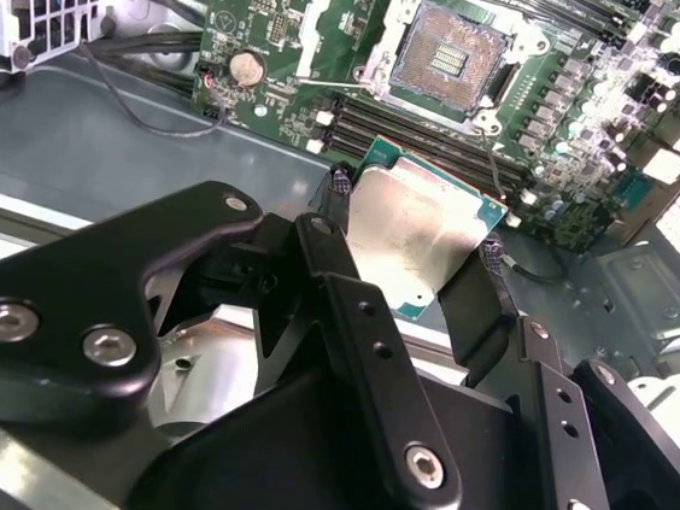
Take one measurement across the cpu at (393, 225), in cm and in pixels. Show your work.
Actual span ~ 4.2 cm
Opposite edges: (350, 199), (461, 266)
Span in the image = sqrt((461 - 350)**2 + (266 - 199)**2) = 130 px
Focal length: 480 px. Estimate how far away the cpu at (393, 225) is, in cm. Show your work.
Distance from the camera = focal length * actual span / span in the image = 480 * 4.2 / 130 = 15.5 cm
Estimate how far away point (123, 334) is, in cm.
6.6
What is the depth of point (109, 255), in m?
0.077
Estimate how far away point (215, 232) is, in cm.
9.6
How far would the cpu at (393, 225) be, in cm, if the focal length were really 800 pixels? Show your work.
Distance from the camera = focal length * actual span / span in the image = 800 * 4.2 / 130 = 25.8 cm
